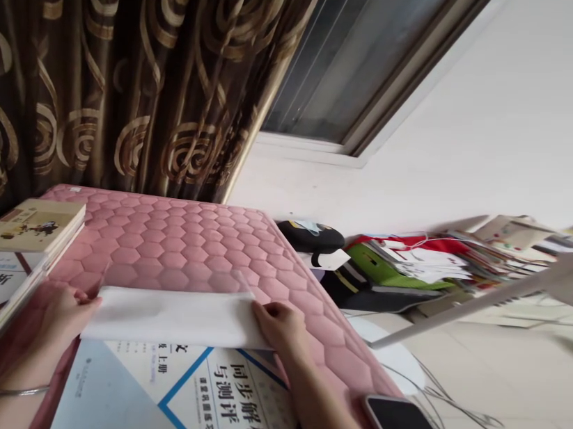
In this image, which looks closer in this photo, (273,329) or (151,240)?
(273,329)

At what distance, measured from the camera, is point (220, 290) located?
467mm

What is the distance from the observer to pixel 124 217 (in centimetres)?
53.6

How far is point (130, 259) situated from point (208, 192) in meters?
0.469

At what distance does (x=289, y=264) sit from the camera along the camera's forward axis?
657 mm

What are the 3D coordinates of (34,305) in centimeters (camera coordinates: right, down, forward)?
(-40.0, 22.1, 24.1)

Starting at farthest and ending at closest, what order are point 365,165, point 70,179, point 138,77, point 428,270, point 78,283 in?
1. point 428,270
2. point 365,165
3. point 70,179
4. point 138,77
5. point 78,283

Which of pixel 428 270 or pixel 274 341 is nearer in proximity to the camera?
pixel 274 341

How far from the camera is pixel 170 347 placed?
1.020ft

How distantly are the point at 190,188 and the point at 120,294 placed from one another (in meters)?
0.529

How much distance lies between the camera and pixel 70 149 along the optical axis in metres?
0.456

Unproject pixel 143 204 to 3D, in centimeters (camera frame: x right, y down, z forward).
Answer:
(-44.0, -4.3, 63.0)

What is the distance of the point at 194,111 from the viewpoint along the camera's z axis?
0.606m

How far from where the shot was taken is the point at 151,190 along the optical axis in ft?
2.401

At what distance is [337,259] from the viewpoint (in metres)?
1.307

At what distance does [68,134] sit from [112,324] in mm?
660

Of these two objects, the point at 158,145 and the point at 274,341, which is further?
the point at 158,145

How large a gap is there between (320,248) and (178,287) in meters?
0.838

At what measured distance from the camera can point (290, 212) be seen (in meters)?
1.258

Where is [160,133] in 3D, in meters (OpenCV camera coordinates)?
(-0.358, -0.344, 0.595)

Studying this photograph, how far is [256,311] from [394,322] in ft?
4.734

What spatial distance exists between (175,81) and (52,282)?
72.0 cm

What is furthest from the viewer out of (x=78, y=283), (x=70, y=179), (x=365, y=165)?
(x=365, y=165)
